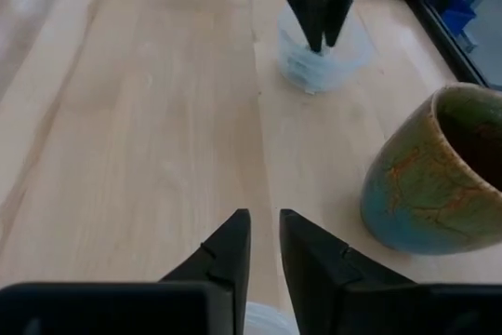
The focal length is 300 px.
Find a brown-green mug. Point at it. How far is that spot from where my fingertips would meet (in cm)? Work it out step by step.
Where the fingertips would meet: pixel (263, 221), depth ≈ 10.9 cm
Brown-green mug: pixel (446, 198), depth ≈ 17.2 cm
Forward = object depth - fingertip depth = 17.2 - 10.9 = 6.3 cm
Right of the fingertips ≈ 11.2 cm
Down from the fingertips ≈ -0.2 cm
Total distance = sqrt(forward^2 + right^2 + down^2) = sqrt(6.3^2 + 11.2^2 + (-0.2)^2) = 12.9 cm
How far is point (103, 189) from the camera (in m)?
0.231
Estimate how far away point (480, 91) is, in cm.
21.0
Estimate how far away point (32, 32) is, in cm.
31.1
